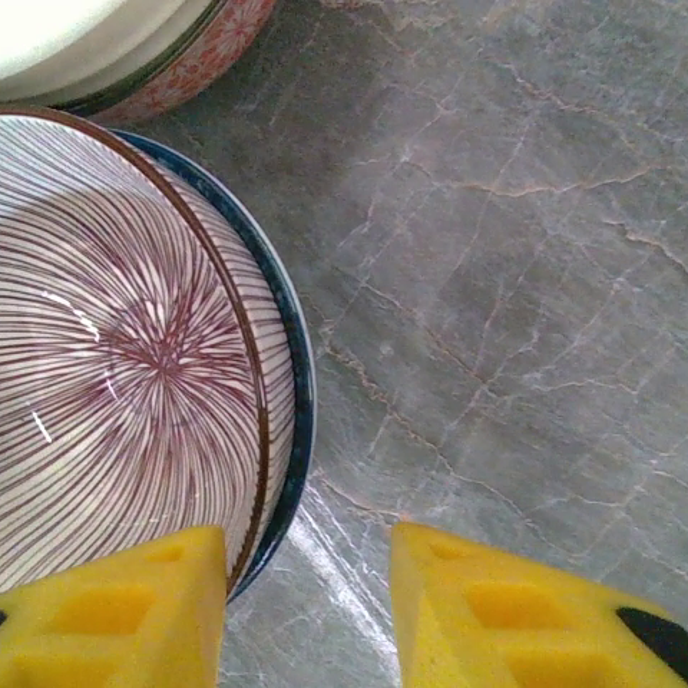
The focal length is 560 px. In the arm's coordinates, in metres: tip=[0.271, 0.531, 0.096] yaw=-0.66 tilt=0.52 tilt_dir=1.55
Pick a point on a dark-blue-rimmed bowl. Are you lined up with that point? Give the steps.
Dark-blue-rimmed bowl: pixel (297, 387)
Where the gripper would land: (387, 452)
Offset right in the picture ≈ -0.006 m
Offset up in the picture ≈ 0.026 m
Picture right, in the arm's axes = (cos(yaw), sin(yaw)) = (cos(-0.66), sin(-0.66)) = (0.790, -0.613)
Picture up, in the arm's axes = (-sin(yaw), cos(yaw)) = (0.613, 0.790)
Move = offset right × picture right + offset up × picture up = -0.006 × (0.790, -0.613) + 0.026 × (0.613, 0.790) = (0.011, 0.024) m
New position = tip + move = (0.271, 0.531) + (0.011, 0.024) = (0.282, 0.555) m
Distance to move = √(0.011² + 0.024²) = 0.026 m
Lined up (within 0.02 m)? 0.026 ≥ 0.02, so no
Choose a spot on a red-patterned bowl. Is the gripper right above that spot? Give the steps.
Red-patterned bowl: pixel (185, 65)
Where the gripper would land: (387, 452)
Offset right in the picture ≈ -0.033 m
Offset up in the picture ≈ 0.091 m
Picture right, in the arm's axes = (cos(yaw), sin(yaw)) = (cos(-0.66), sin(-0.66)) = (0.790, -0.613)
Picture up, in the arm's axes = (-sin(yaw), cos(yaw)) = (0.613, 0.790)
Move = offset right × picture right + offset up × picture up = -0.033 × (0.790, -0.613) + 0.091 × (0.613, 0.790) = (0.030, 0.092) m
New position = tip + move = (0.271, 0.531) + (0.030, 0.092) = (0.301, 0.623) m
Distance to move = √(0.030² + 0.092²) = 0.097 m
Lined up (within 0.02 m)? 0.097 ≥ 0.02, so no
